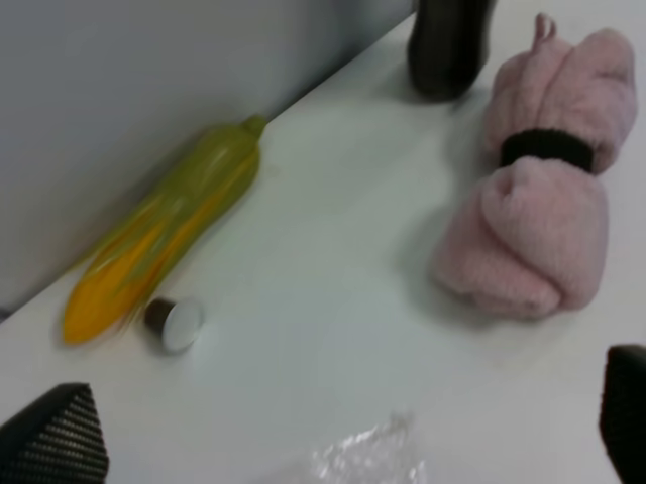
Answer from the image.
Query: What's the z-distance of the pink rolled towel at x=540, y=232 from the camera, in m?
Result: ~0.362 meters
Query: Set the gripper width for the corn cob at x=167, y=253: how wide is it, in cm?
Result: ~4.6 centimeters
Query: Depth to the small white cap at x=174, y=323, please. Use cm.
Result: ~41.2 centimeters
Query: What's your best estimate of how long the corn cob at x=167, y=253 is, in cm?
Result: ~22.9 centimeters
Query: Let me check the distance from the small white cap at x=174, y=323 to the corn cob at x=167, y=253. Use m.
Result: ~0.049 meters
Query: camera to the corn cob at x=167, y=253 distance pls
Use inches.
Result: ~16.8 inches
